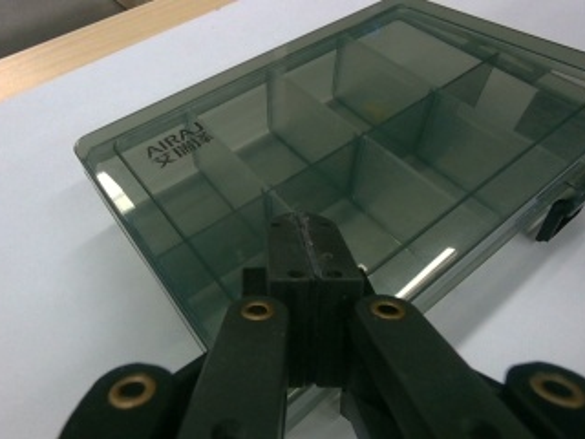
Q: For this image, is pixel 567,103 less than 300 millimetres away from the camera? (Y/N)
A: Y.
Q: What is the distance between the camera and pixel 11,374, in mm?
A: 146 millimetres.
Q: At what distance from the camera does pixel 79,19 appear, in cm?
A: 162.1 centimetres.
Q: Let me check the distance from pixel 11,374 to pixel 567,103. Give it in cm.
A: 26.1 centimetres.
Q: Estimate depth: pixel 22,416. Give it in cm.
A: 13.7 centimetres.
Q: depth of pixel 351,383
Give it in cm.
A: 8.0 centimetres.
